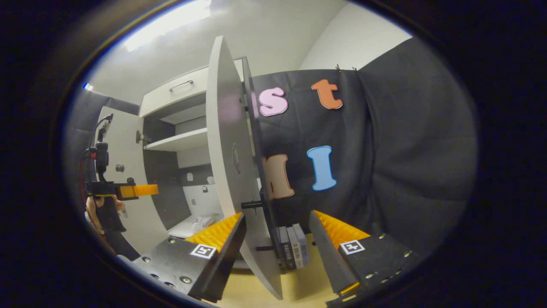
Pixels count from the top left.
[request] Can you estimate how far the point at (180, 102) is from the point at (306, 211) in centimetres? A rough figure will do. Use a full sentence.
[reply] The distance separating the point at (306, 211) and the point at (180, 102) is roughly 95 centimeters.
[request] Does the camera see the point at (266, 133) from a shorter distance than the point at (222, 232)? Yes or no?
[reply] no
[request] How far back from the lens is the point at (306, 211) in centimetres? A rough figure will do. Use a full sentence.
[reply] The point at (306, 211) lies at roughly 81 centimeters from the camera.
[request] I'm wondering how far the point at (370, 194) is from the point at (266, 133). In centimetres, please. A rough figure will do. Use a full sentence.
[reply] The real-world distance between the point at (266, 133) and the point at (370, 194) is approximately 85 centimeters.
[request] What is the direct line distance between the point at (222, 232) and the point at (293, 216) in centimetres? A rough figure will do. Use a full sentence.
[reply] Going straight from the point at (222, 232) to the point at (293, 216) covers 82 centimeters.
[request] distance camera the point at (370, 194)
In centimetres, please. A rough figure will do. Use a full sentence.
[reply] From where the picture was taken, the point at (370, 194) is about 74 centimeters away.
[request] Camera-to-point at (307, 99) range in centimetres? A rough figure will do. Tell me briefly.
[reply] The depth of the point at (307, 99) is 83 centimeters.
